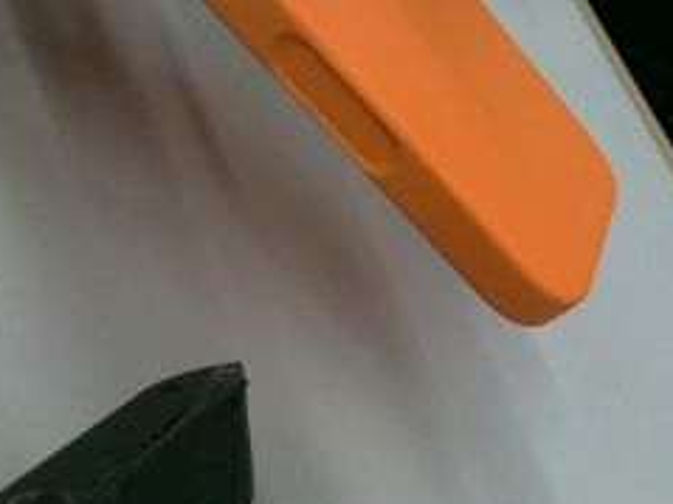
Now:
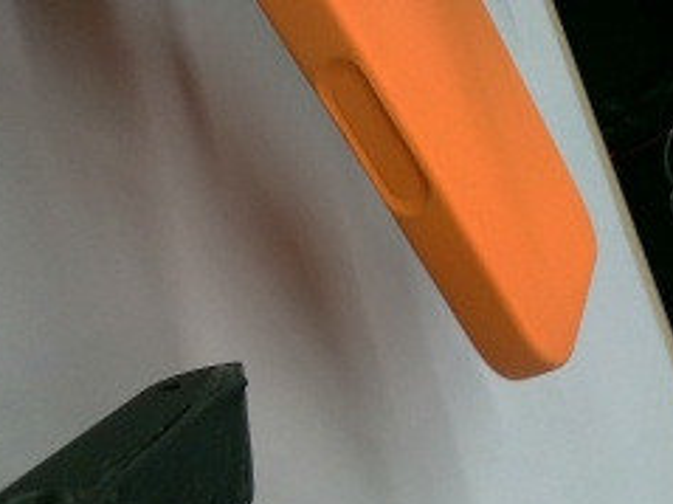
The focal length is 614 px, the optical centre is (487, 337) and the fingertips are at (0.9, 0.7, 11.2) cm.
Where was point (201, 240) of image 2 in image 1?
[228, 256]
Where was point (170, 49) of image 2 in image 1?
[181, 90]
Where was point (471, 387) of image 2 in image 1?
[525, 360]
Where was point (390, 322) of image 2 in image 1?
[428, 306]
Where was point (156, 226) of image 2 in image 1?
[185, 250]
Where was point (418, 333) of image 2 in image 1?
[461, 314]
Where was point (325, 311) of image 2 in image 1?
[360, 303]
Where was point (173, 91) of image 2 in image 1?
[188, 129]
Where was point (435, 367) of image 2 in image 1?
[483, 344]
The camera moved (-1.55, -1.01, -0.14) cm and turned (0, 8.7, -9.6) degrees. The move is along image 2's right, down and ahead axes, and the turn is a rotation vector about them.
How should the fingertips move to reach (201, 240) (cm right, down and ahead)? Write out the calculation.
Match in image 1: (228, 256)
Lens distortion: small
Without the rotation = (228, 256) rotated by (0, -8.7, 9.6) degrees = (129, 196)
Disparity in x = 129 − 201 = -72 px
Pixels from centre = 129 − 487 = -358 px
Depth = (focal length × move right − pixels from centre × move ahead) / disparity = (614 × (-1.55) − (-358) × (-0.14)) / (-72) = (-951.7 − 50.12) / (-72) = -1001.82 / (-72) = 13.9 cm
Right of the camera = (x − centre x) × depth / focal length = (201 − 487) × 13.9 / 614 = -6.5 cm
Down from the camera = (y − centre y) × depth / focal length = (240 − 337) × 13.9 / 614 = -2.2 cm
From the fingertips = (right, down, depth) − fingertips = (-6.5, -2.2, 13.9) − (0.9, 0.7, 11.2) = (-7.4, -2.9, 2.7) cm
Between the fingers? no
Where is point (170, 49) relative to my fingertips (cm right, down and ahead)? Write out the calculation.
Match in image 1: (181, 90)
Lens distortion: small
Without the rotation = (181, 90) rotated by (0, -8.7, 9.6) degrees = (106, 8)
Disparity in x = 106 − 170 = -64 px
Pixels from centre = 106 − 487 = -381 px
Depth = (focal length × move right − pixels from centre × move ahead) / disparity = (614 × (-1.55) − (-381) × (-0.14)) / (-64) = (-951.7 − 53.34) / (-64) = -1005.04 / (-64) = 15.7 cm
Right of the camera = (x − centre x) × depth / focal length = (170 − 487) × 15.7 / 614 = -8.1 cm
Down from the camera = (y − centre y) × depth / focal length = (49 − 337) × 15.7 / 614 = -7.4 cm
From the fingertips = (right, down, depth) − fingertips = (-8.1, -7.4, 15.7) − (0.9, 0.7, 11.2) = (-9.0, -8.1, 4.5) cm
Between the fingers? no
